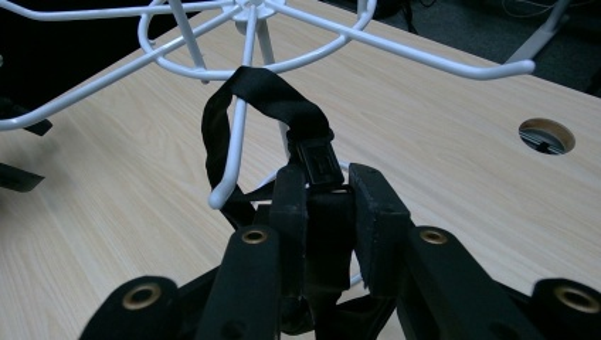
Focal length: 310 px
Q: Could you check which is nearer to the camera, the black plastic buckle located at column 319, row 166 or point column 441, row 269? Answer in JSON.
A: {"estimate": "point column 441, row 269"}
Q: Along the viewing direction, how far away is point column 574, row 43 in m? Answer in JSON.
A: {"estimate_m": 1.260}
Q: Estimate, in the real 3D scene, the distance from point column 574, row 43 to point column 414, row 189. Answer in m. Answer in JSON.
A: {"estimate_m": 1.499}
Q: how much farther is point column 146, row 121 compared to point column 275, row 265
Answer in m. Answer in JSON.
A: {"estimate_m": 0.339}
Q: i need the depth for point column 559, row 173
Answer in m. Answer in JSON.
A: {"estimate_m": 0.292}
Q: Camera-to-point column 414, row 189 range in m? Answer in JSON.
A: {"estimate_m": 0.300}
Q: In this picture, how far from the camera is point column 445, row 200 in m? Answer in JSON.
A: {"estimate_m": 0.290}
